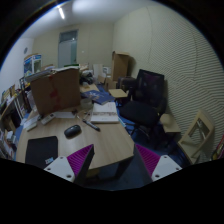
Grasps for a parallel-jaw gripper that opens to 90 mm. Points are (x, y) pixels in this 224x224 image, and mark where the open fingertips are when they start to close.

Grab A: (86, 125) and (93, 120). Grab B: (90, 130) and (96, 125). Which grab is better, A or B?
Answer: B

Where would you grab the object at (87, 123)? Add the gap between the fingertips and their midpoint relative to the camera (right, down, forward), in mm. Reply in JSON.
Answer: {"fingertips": [[89, 129], [95, 124]], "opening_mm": 58, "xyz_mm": [-116, 89, 506]}

